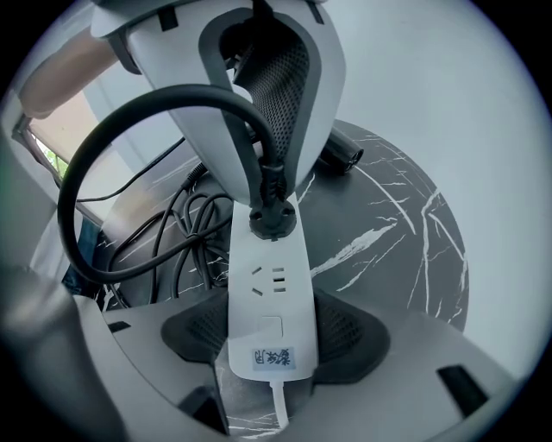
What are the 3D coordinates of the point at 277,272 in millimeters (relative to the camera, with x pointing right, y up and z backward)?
(2, -36, -91)

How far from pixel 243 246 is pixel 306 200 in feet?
0.354

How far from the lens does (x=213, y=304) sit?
0.210 feet

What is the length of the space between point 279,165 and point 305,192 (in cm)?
12.2

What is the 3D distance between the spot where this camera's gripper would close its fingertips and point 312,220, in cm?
8.9

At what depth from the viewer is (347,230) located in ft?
0.465

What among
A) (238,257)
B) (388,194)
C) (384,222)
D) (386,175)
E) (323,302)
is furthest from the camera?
(386,175)

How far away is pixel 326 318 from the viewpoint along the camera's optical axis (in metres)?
0.065

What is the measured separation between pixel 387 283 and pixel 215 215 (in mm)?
220

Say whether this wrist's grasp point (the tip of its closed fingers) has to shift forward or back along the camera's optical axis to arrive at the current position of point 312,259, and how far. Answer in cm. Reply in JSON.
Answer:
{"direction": "forward", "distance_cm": 2.1}

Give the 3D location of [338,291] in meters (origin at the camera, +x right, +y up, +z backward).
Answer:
(0.060, -0.065, -0.108)

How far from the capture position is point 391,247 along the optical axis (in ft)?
0.411

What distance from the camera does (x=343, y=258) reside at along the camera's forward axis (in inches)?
4.93

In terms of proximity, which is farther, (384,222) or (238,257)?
(384,222)

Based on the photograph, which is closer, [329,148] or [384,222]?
[384,222]

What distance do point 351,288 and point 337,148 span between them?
186 millimetres

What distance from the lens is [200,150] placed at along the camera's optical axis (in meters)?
0.047

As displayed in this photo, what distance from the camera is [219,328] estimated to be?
65 millimetres

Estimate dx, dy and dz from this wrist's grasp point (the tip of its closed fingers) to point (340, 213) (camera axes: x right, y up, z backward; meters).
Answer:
(0.090, 0.065, -0.049)

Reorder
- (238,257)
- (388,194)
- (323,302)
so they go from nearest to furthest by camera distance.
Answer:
(323,302) → (238,257) → (388,194)

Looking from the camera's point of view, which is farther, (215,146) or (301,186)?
(301,186)

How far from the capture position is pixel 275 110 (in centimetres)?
6.0

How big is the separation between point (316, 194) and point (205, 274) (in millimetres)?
167

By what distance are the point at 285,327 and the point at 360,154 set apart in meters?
0.245

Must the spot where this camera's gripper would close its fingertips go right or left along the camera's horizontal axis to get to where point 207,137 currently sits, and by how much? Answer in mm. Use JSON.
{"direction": "left", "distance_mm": 21}

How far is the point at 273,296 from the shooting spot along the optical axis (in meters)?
0.082

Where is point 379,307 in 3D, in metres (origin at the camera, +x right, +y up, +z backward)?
(0.103, -0.084, -0.094)
